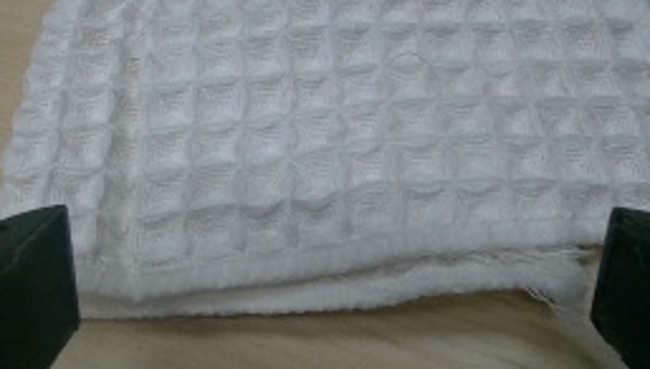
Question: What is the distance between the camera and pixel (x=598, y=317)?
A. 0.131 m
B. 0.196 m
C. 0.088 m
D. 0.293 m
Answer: C.

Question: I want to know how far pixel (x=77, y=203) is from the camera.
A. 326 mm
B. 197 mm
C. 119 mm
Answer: C.

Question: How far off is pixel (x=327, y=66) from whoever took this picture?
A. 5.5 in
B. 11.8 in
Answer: A.

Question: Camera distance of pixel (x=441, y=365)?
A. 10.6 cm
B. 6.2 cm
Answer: A.

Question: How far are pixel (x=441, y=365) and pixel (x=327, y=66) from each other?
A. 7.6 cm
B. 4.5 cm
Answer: A.

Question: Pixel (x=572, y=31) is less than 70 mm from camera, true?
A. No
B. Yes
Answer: A.

